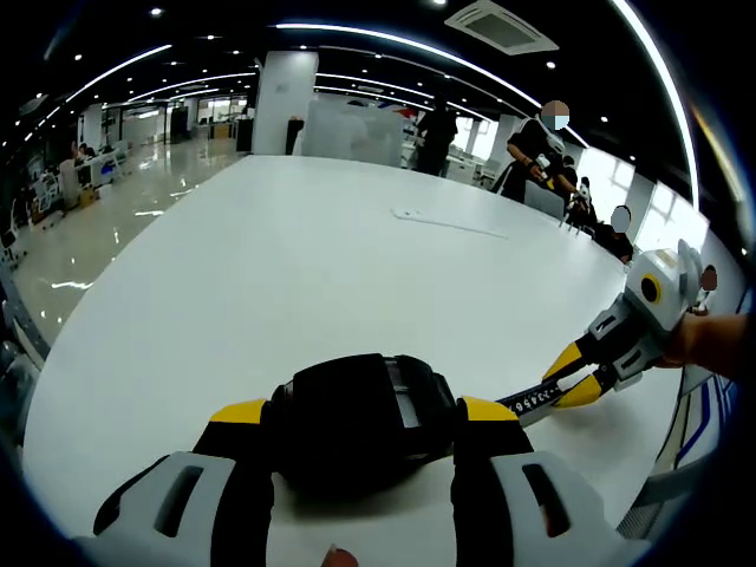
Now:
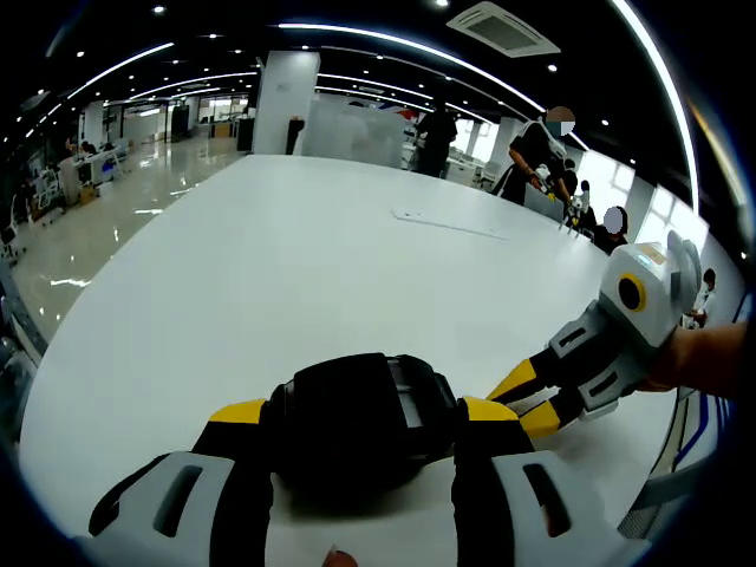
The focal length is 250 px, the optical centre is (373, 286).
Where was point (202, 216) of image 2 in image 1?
[202, 217]
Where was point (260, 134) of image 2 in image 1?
[259, 134]
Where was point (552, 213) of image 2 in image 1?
[552, 210]
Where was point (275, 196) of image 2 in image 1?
[275, 197]
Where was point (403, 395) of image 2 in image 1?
[400, 395]
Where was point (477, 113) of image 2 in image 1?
[477, 111]
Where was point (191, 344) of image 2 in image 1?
[193, 345]
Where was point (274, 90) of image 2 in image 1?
[273, 90]
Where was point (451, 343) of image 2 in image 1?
[452, 341]
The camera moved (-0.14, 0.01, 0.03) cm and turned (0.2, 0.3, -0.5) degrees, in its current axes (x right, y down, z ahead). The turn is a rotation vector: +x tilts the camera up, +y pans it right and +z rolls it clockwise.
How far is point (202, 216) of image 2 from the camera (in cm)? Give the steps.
Same point in image 1: (202, 217)
Lens distortion: too large to triangulate
Depth ≈ 36.1 cm
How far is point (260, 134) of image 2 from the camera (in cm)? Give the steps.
Same point in image 1: (259, 134)
Lens distortion: too large to triangulate
Depth ≈ 366.4 cm
